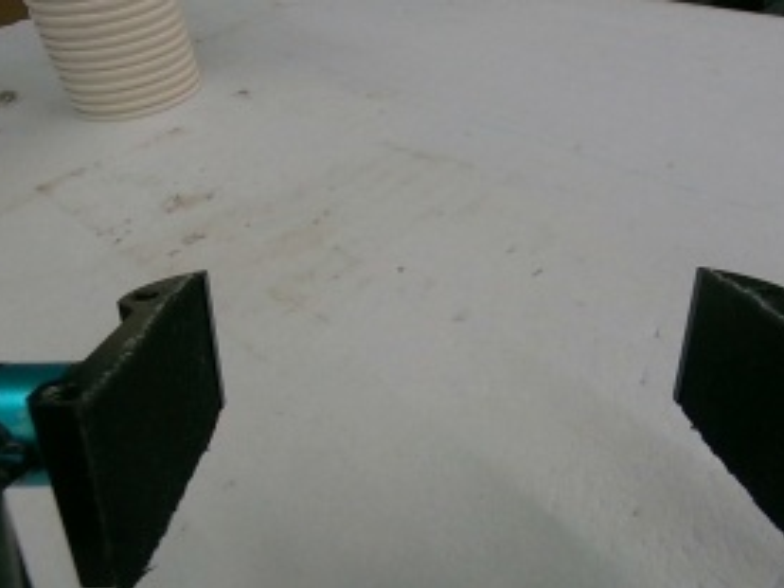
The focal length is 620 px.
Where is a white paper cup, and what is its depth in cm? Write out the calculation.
Position in the image: (117, 44)
Edge pixels: (52, 59), (194, 59)
Size in pixels = 194 - 52 = 142 px
Real size: about 6.9 cm
Depth = focal length * real size / size in pixels = 620 * 6.9 / 142 = 30.1 cm
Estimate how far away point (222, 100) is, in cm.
33.4
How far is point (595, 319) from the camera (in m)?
0.179
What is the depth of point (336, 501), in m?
0.142
